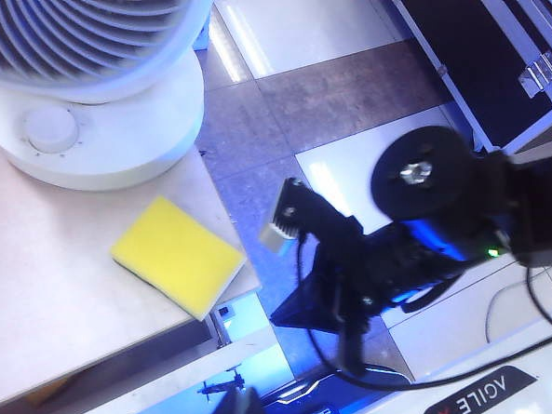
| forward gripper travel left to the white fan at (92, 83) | 218 mm |
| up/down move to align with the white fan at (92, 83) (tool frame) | up by 26 mm |
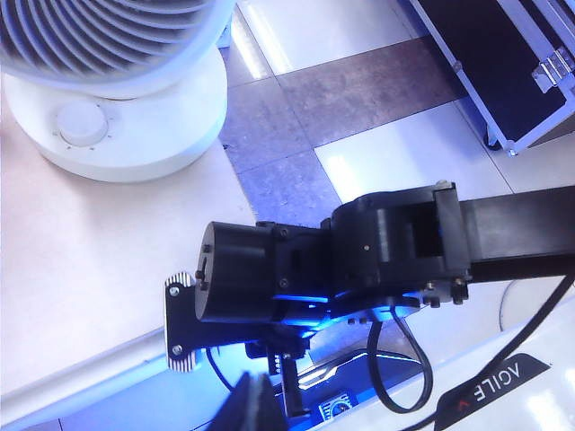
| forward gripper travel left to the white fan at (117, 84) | 220 mm |
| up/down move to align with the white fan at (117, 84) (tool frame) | up by 23 mm |
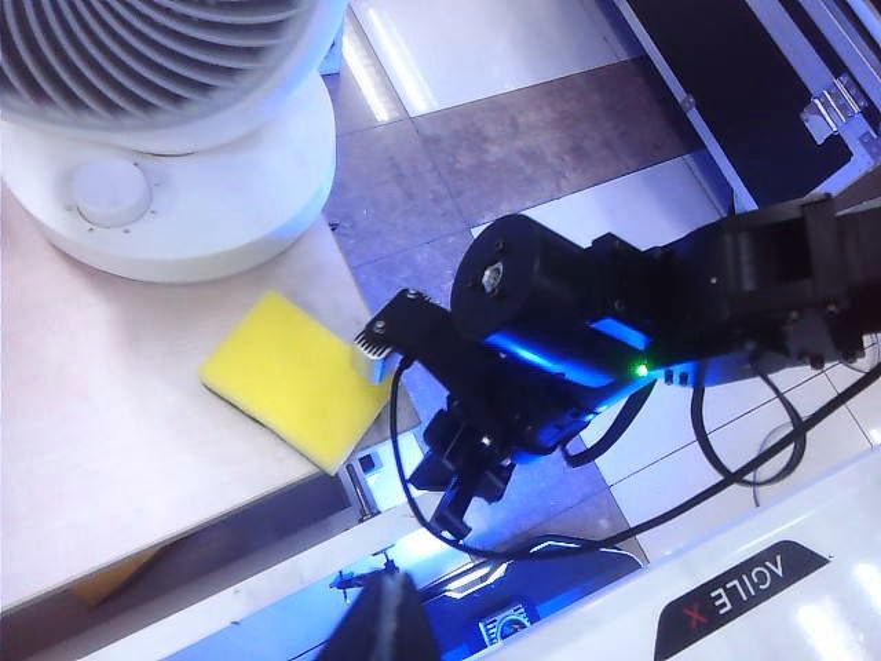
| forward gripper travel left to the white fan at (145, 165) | 316 mm |
